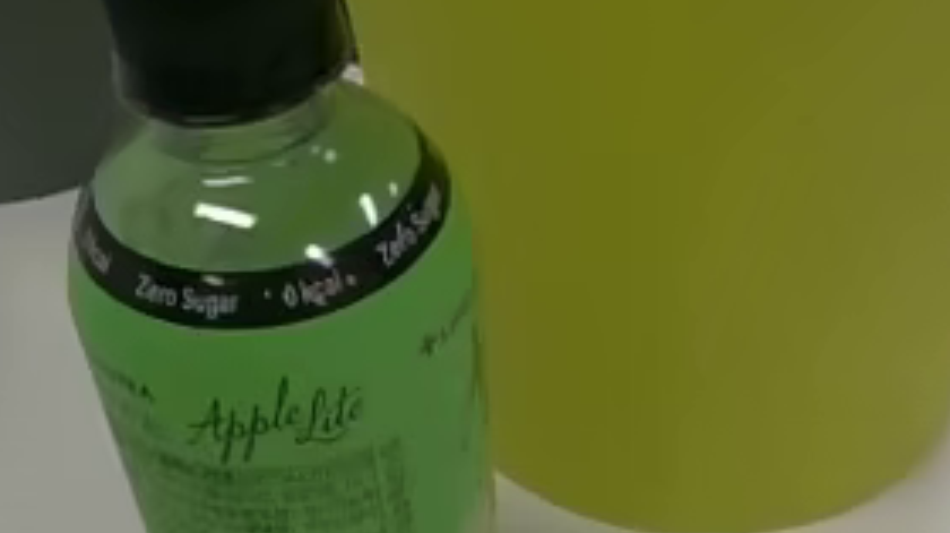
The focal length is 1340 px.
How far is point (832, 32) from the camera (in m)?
0.235
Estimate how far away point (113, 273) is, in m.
0.186
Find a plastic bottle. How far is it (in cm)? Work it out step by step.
Pixel: (296, 405)
Edges: (117, 439), (477, 318)
Size in pixels = √((477 - 117)² + (439 - 318)²) = 380 px
Actual size ≈ 5.8 cm
Depth = focal length × actual size / size in pixels = 1340 × 5.8 / 380 = 20.5 cm
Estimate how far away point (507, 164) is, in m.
0.281
